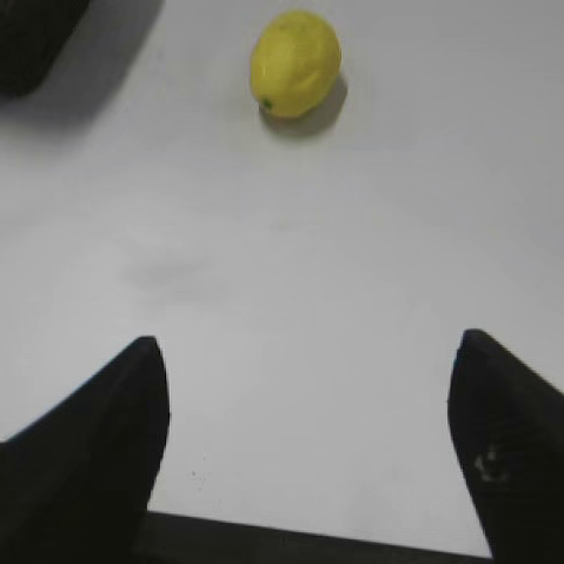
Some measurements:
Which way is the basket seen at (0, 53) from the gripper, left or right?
Left
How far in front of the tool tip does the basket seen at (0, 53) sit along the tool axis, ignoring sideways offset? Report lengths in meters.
0.305 m
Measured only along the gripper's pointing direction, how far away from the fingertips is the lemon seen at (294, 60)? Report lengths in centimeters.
31.1 cm
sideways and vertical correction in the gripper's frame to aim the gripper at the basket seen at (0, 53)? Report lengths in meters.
0.197 m to the left, 0.040 m up
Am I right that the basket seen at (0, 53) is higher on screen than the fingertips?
Yes
